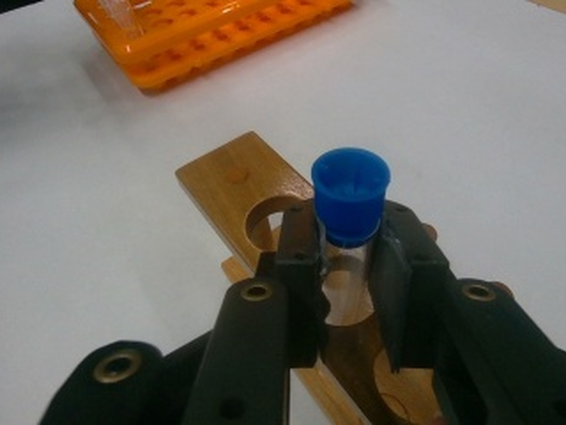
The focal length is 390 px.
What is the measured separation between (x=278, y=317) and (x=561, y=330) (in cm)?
17.5

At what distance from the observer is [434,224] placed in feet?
0.709

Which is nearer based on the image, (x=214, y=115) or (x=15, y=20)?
(x=214, y=115)

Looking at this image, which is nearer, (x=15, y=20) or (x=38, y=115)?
(x=38, y=115)

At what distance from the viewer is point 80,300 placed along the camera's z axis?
0.708 ft

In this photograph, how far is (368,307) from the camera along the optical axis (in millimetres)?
90

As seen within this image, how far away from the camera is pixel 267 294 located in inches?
2.77

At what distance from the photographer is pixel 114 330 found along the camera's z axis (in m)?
0.202

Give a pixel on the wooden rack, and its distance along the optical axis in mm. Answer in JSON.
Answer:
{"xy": [294, 186], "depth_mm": 133}

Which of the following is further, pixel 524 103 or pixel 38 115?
pixel 38 115

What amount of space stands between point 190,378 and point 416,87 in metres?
0.286

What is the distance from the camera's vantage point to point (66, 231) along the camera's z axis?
0.247 metres

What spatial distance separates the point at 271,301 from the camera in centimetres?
6.8

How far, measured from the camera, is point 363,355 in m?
0.082

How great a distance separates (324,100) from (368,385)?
252mm

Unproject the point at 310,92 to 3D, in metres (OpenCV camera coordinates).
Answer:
(0.022, -0.095, 0.304)

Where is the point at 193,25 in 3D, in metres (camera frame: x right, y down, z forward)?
(-0.068, -0.144, 0.299)

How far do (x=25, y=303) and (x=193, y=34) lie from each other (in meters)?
0.218
